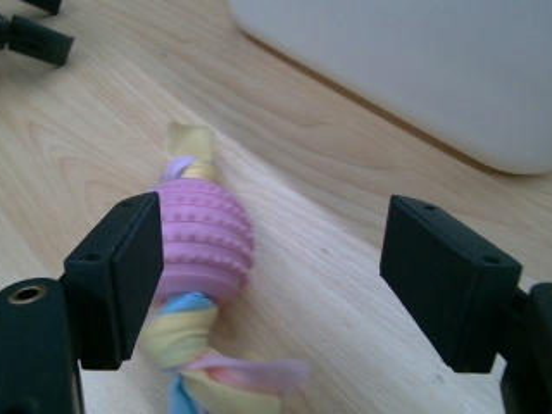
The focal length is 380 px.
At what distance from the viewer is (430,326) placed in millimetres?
86

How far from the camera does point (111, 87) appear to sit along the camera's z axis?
259 millimetres

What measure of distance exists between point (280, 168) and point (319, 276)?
6.9 centimetres

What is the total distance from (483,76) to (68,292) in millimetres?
183

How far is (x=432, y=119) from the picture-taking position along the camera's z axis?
207 millimetres

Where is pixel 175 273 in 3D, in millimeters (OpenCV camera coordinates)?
(-36, 24, 131)

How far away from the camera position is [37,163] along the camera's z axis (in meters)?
0.22

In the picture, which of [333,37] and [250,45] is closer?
[333,37]

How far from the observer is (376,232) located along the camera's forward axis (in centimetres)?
19.5

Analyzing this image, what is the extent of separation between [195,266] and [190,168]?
0.162 ft

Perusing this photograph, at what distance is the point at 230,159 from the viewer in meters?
0.22

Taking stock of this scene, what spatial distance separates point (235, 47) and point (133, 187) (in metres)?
0.14

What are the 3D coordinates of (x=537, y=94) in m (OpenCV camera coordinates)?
(0.107, -0.047, 0.164)

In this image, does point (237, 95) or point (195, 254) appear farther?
point (237, 95)

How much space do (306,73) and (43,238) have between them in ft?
0.64

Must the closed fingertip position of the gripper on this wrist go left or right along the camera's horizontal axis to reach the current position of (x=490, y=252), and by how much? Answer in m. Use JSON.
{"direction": "right", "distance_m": 0.043}

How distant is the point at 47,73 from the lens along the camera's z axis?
0.884 feet

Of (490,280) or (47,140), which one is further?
(47,140)

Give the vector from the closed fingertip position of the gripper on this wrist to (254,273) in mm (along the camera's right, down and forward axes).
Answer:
(-9, 26, 70)

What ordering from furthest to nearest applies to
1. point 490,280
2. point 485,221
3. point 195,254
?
point 485,221 > point 195,254 > point 490,280

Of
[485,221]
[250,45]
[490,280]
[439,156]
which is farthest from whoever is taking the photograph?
[250,45]

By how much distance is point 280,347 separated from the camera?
0.16m

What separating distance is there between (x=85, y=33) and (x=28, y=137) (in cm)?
11.5

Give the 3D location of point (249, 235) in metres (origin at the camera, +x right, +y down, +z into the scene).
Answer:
(-0.011, 0.012, 0.152)

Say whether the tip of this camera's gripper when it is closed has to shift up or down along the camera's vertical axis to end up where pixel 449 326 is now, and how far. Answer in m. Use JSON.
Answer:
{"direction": "down", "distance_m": 0.018}

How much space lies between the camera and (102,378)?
0.16 m

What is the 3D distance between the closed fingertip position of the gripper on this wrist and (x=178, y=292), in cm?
4.7
